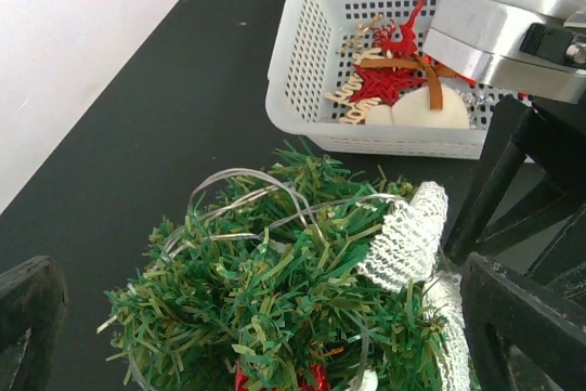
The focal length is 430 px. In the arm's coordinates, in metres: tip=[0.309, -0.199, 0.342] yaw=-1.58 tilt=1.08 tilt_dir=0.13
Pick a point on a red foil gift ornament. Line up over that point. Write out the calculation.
Red foil gift ornament: at (317, 370)
Spot straight below the gripper: (315, 340)
Gap right in the image ≈ -0.001 m
Gap up in the image ≈ -0.009 m
Image right, in the arm's axes = (cos(yaw), sin(yaw)) = (cos(-1.58), sin(-1.58)) = (-0.009, -1.000)
Image up, in the arm's axes = (-sin(yaw), cos(yaw)) = (1.000, -0.009)
Move = gap right × image right + gap up × image up = -0.001 × (-0.009, -1.000) + (-0.009) × (1.000, -0.009) = (-0.009, 0.001) m
Target = tip + move = (0.309, -0.199) + (-0.009, 0.001) = (0.300, -0.198) m
Distance to move = √((-0.009)² + 0.001²) = 0.009 m
Lined up to begin with (within 0.02 m)? 0.009 < 0.02, so yes
